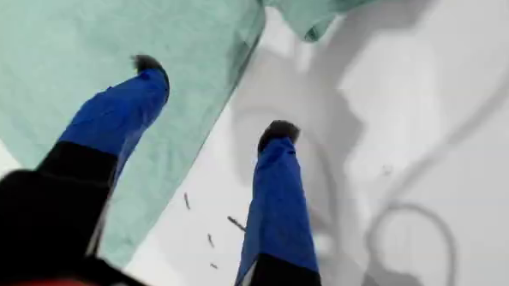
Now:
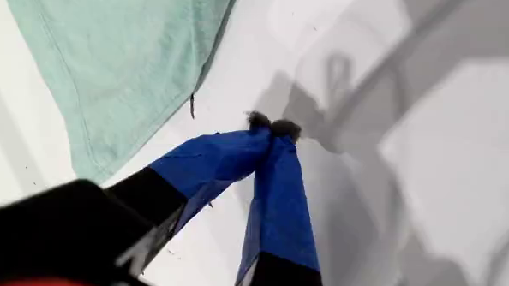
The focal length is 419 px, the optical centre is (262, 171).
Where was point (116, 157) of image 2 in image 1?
[131, 244]
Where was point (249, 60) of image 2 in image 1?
[219, 153]
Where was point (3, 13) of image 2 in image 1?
[5, 162]
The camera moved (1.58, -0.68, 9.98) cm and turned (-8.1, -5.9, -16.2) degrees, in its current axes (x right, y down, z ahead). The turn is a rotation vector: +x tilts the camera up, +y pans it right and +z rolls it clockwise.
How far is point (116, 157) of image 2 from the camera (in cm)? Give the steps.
Same point in image 1: (131, 244)
Lens distortion: small
Without the rotation = (131, 244) rotated by (8.1, 5.9, 16.2) degrees = (171, 152)
Shift in x = 171 - 116 = 55 px
Pixels from centre = 171 - 262 = -91 px
Depth = (focal length * move right - pixels from centre * move ahead) / shift = (419 * 1.58 - (-91) * 9.98) / 55 = (662.02 - (-908.18)) / 55 = 1570.2 / 55 = 28.5 cm
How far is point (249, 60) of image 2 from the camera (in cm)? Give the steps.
Same point in image 1: (219, 153)
Lens distortion: small
Without the rotation = (219, 153) rotated by (8.1, 5.9, 16.2) degrees = (277, 88)
Shift in x = 277 - 249 = 28 px
Pixels from centre = 277 - 262 = 15 px
Depth = (focal length * move right - pixels from centre * move ahead) / shift = (419 * 1.58 - 15 * 9.98) / 28 = (662.02 - 149.7) / 28 = 512.32 / 28 = 18.3 cm
